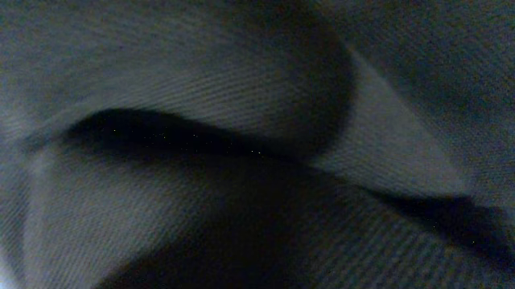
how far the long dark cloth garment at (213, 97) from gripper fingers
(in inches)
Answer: Something like 2.1 inches.
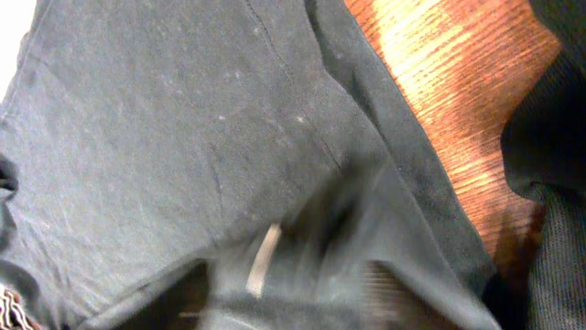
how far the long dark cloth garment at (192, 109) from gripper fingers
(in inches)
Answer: Something like 4.1 inches.
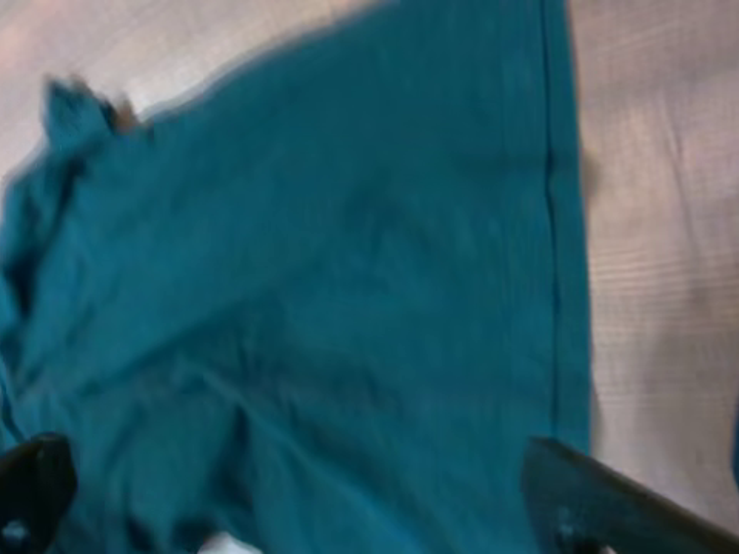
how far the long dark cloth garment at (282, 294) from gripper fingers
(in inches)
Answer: Something like 8.9 inches.
